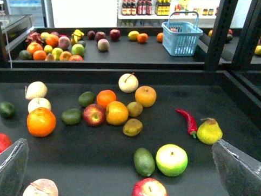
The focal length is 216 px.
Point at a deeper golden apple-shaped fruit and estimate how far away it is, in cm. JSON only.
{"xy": [145, 96], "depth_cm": 87.2}
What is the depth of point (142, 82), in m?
1.077
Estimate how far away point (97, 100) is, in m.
0.882
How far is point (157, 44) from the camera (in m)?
1.649
